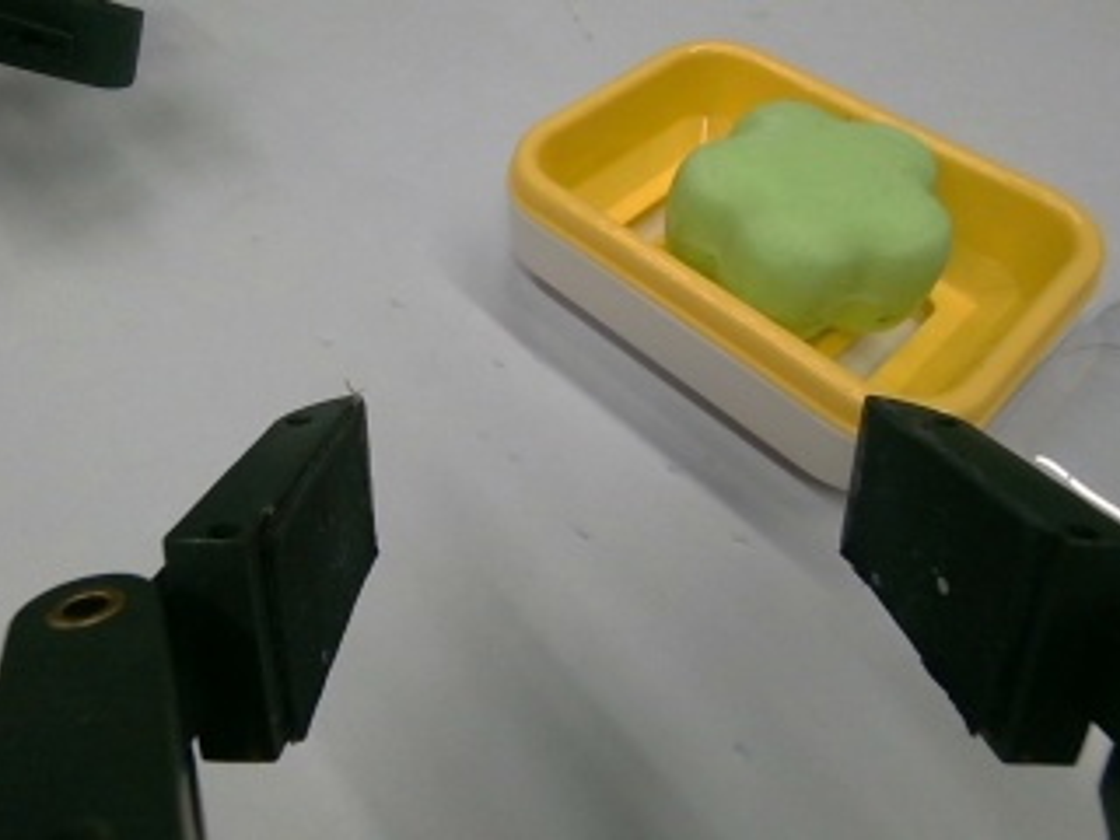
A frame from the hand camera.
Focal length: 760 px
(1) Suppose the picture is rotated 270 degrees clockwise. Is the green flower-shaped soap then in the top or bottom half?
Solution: top
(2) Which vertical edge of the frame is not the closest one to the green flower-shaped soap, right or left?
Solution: left
